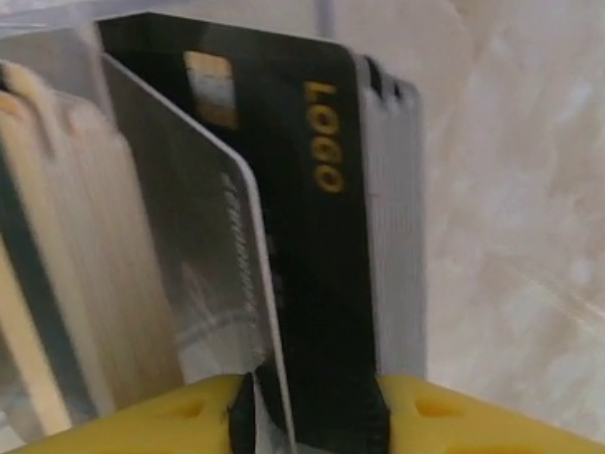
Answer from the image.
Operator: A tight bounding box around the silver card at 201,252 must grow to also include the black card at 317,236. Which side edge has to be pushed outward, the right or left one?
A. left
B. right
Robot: B
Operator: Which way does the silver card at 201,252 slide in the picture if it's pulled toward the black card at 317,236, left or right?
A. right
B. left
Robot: A
